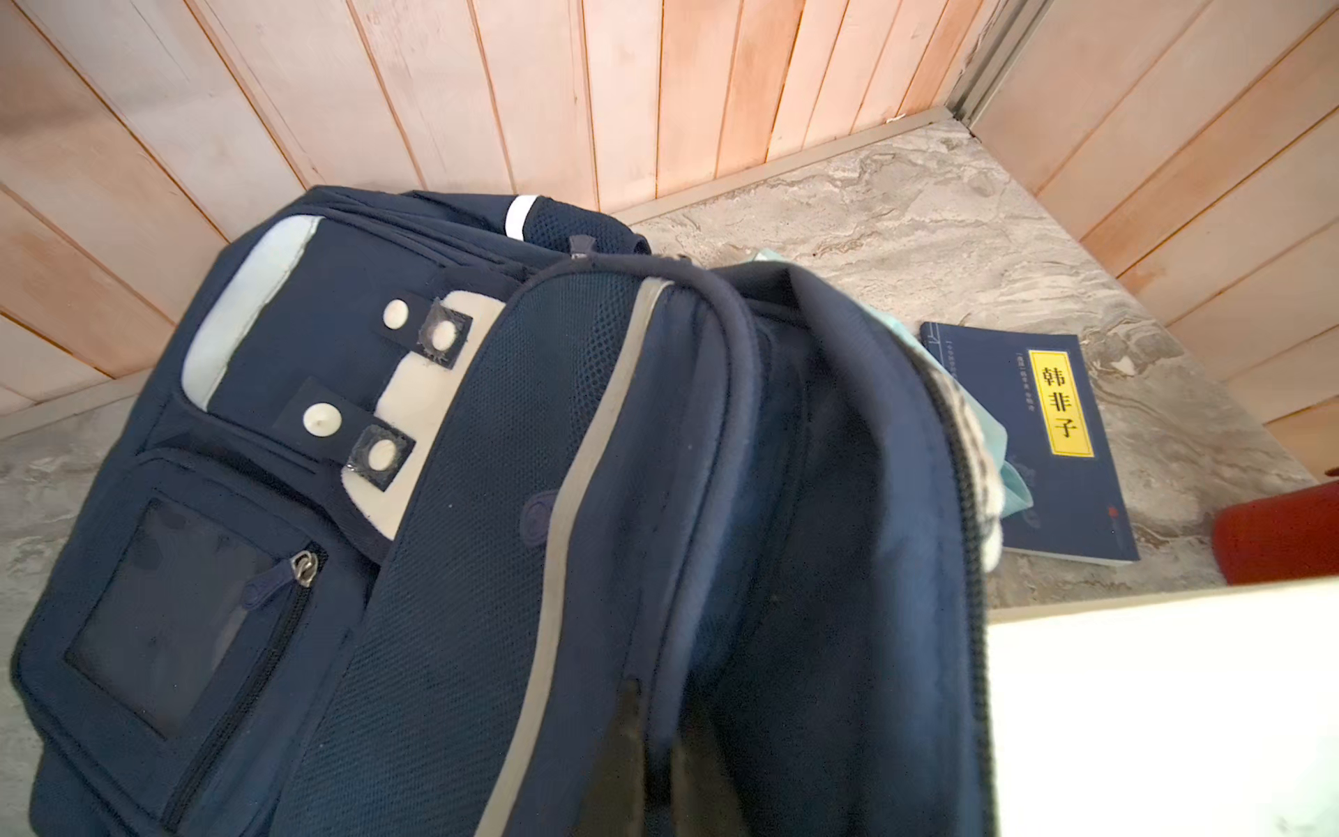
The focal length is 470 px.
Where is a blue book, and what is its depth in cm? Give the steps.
Position in the image: (1025, 376)
Edge pixels: (997, 330), (1062, 558)
Size in the image = sqrt((1062 - 997)^2 + (558 - 330)^2) = 237 px
Actual size ≈ 18.5 cm
Distance = focal length * actual size / size in the image = 470 * 18.5 / 237 = 36.7 cm
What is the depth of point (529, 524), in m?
0.14
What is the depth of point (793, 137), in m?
0.52
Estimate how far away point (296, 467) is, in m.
0.24
